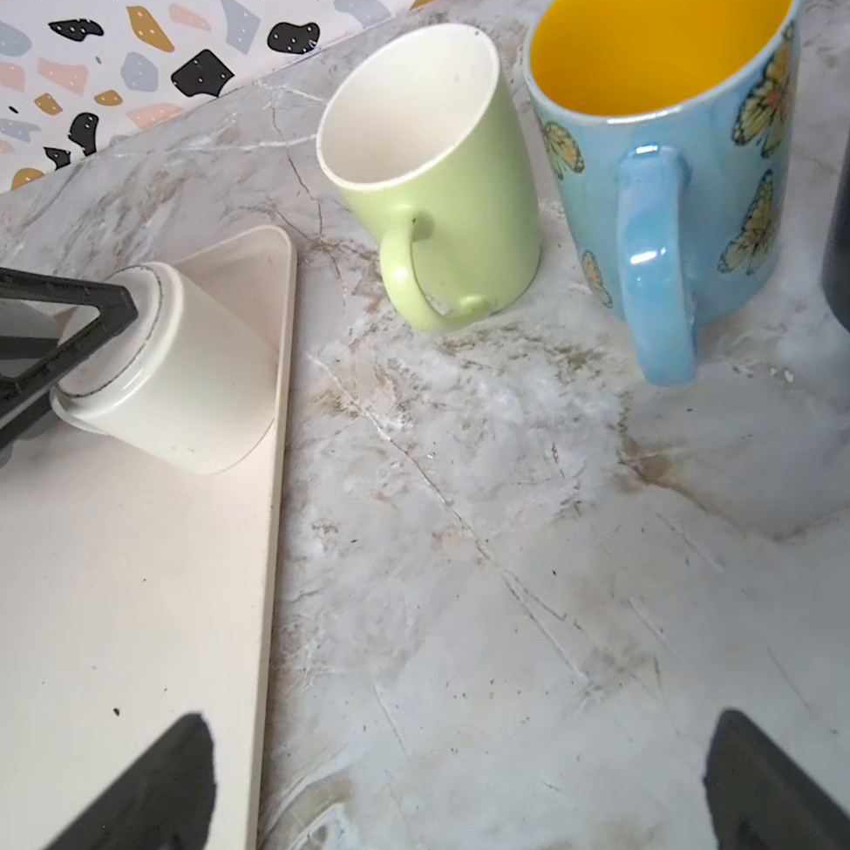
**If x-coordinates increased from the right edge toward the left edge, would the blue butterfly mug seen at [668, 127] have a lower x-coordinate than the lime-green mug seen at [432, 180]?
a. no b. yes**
b

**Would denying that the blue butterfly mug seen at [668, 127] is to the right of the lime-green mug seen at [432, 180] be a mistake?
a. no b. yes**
b

